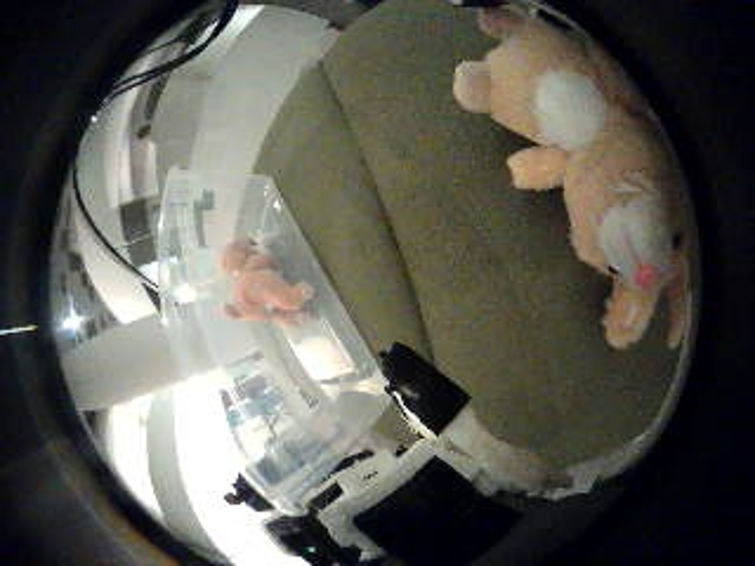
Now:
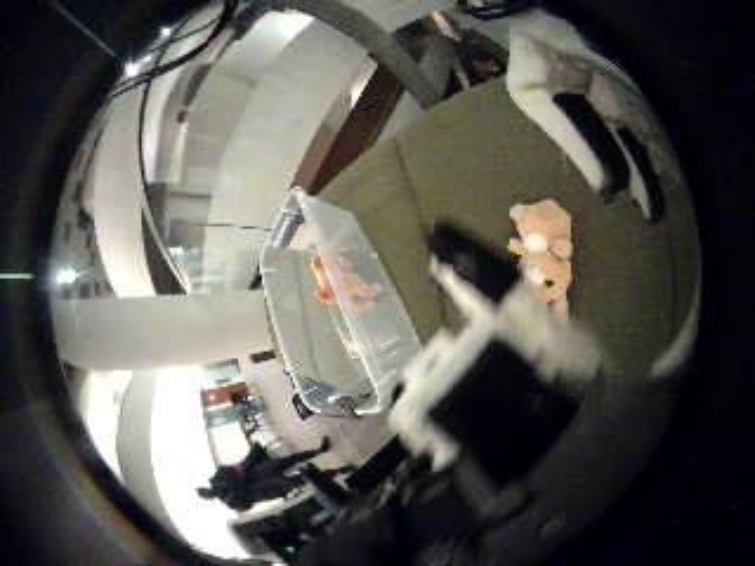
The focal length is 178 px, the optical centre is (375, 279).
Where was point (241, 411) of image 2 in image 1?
[261, 405]
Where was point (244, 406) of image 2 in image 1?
[262, 400]
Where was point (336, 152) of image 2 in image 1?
hidden
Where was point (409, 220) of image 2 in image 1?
[338, 158]
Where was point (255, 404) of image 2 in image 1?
[274, 395]
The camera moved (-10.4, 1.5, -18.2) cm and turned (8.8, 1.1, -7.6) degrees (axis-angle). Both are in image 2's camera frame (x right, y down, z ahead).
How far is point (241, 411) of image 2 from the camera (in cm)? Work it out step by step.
Match in image 1: (261, 405)
Lens distortion: too large to triangulate
Estimated depth ≈ 335.5 cm
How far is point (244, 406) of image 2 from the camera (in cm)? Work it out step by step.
Match in image 1: (262, 400)
Lens distortion: too large to triangulate
Estimated depth ≈ 345.5 cm
